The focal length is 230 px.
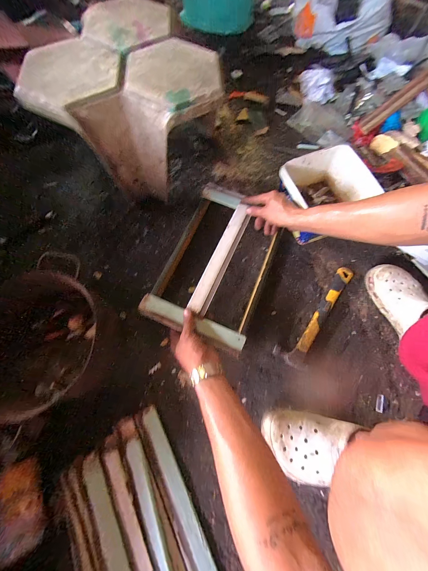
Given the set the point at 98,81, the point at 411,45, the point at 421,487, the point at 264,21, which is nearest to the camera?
the point at 421,487

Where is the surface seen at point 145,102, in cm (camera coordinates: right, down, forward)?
(-12.6, -34.1, 40.1)

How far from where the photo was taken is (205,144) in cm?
70.6

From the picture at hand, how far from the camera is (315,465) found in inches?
16.58

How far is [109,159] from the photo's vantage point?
1.621 feet

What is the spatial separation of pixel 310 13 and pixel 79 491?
1.380 metres

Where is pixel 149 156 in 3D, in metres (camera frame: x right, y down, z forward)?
(-0.146, -0.298, 0.501)

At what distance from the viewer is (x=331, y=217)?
0.410 meters

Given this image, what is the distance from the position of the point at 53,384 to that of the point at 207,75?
0.668 meters

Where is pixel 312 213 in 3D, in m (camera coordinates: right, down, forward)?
(0.194, -0.143, 0.430)

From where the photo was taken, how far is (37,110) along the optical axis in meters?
0.391

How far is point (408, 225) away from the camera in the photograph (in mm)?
333

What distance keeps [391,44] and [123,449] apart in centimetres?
130.5

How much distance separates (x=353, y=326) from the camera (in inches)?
21.43

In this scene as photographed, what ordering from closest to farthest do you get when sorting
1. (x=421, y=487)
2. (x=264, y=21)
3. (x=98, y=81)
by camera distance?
(x=421, y=487) → (x=98, y=81) → (x=264, y=21)

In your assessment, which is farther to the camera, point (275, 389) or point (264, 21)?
point (264, 21)

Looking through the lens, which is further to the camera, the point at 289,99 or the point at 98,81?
the point at 289,99

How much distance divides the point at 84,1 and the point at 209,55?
0.913m

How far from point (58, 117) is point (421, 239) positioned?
0.634m

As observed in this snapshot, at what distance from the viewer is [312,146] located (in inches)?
27.12

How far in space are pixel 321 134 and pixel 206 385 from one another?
80.3 centimetres

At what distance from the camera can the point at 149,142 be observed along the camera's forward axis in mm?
474

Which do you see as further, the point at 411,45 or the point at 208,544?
the point at 411,45
